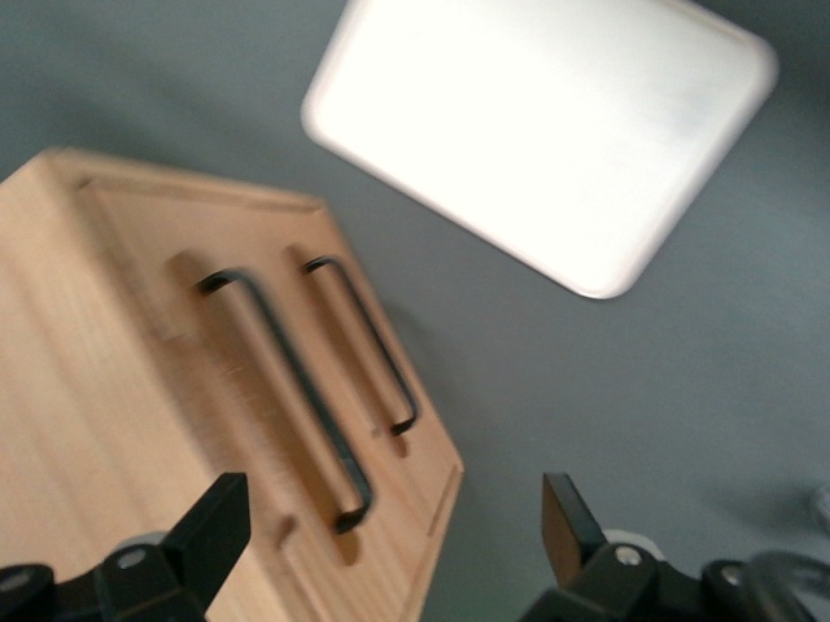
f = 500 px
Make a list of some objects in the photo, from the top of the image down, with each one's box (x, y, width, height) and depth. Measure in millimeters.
- white rectangular tray: [303, 0, 473, 298]; 489 mm
- wooden drawer cabinet: [0, 150, 462, 472]; 255 mm

